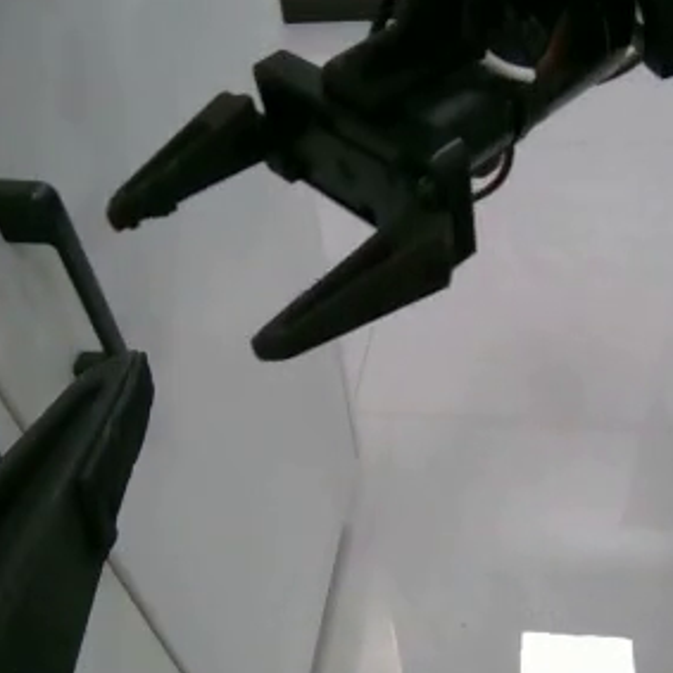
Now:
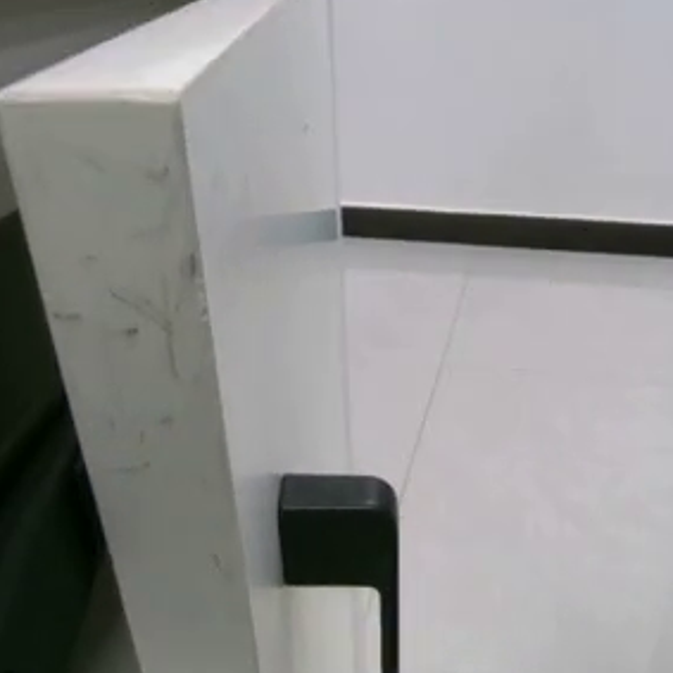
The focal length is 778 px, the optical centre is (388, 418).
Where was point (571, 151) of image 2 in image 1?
out of view
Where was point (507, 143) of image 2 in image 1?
out of view
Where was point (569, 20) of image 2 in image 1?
out of view
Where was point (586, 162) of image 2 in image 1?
out of view
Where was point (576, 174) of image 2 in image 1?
out of view
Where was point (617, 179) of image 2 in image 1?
out of view
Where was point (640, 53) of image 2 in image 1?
out of view
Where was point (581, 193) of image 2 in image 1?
out of view
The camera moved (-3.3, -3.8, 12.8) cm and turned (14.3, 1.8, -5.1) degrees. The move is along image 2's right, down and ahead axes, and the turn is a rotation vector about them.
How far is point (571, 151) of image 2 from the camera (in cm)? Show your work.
In image 1: out of view, so can't triangulate
Estimated depth: about 161.0 cm
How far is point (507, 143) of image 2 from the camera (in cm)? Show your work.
In image 1: out of view, so can't triangulate
Estimated depth: about 159.1 cm
